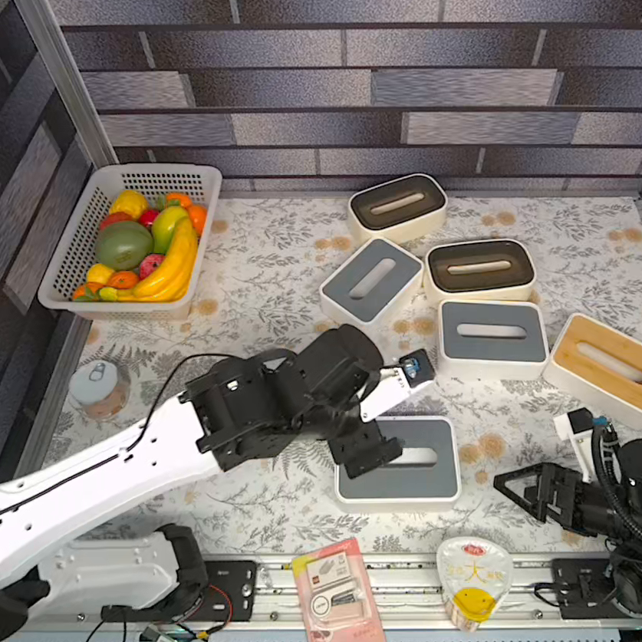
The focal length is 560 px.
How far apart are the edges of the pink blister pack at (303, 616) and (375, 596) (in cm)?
9.8
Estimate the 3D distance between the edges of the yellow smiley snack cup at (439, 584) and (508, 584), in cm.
8.3
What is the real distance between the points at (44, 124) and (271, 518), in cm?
76.7
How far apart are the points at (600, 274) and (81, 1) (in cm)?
106.4
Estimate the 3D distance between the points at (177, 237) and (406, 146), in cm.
50.4
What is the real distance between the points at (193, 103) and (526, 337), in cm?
77.0
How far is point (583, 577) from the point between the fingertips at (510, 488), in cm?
16.5
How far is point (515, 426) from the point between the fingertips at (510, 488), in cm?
17.1
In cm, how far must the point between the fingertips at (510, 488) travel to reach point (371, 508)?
20.8
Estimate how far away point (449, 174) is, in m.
1.241
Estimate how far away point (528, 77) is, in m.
1.061
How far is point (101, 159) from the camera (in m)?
1.165
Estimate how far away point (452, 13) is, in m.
0.964
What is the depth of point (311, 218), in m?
1.194
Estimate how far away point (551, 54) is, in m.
1.026
